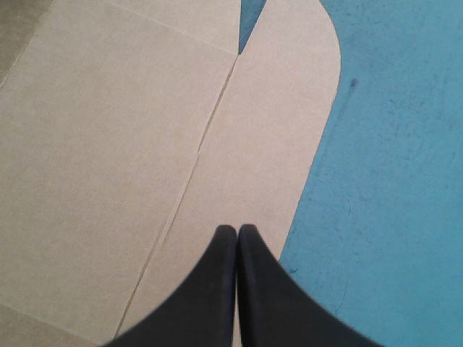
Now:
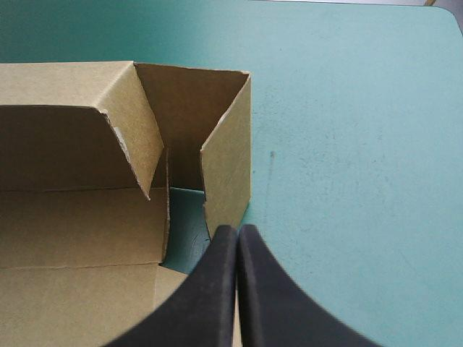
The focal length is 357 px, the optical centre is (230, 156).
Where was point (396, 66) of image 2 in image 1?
out of view
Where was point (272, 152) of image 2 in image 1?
[354, 80]
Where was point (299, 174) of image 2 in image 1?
[380, 122]
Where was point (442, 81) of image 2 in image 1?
out of view
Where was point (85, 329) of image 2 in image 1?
[74, 244]
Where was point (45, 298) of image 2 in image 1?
[32, 194]
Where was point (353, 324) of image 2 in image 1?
[386, 327]
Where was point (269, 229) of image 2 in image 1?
[320, 185]
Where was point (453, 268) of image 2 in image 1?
out of view
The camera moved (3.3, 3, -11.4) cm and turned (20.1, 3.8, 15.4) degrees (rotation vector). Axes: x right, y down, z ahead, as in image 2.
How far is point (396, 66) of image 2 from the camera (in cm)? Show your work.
Same point in image 1: out of view, so can't triangulate
Depth ≈ 57.3 cm
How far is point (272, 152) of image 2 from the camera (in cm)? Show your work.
Same point in image 1: (354, 80)
Lens distortion: small
With the camera's turn undone = (354, 80) rotated by (-20.1, -3.8, -15.4) degrees = (318, 180)
Shift in x = 318 - 272 = 46 px
Pixels from centre = 318 - 230 = 88 px
Depth = (focal length · move right - pixels from centre · move ahead) / shift = (357 · 3.3 - 88 · (-11.4)) / 46 = (1178.1 - (-1003.2)) / 46 = 2181.3 / 46 = 47.4 cm
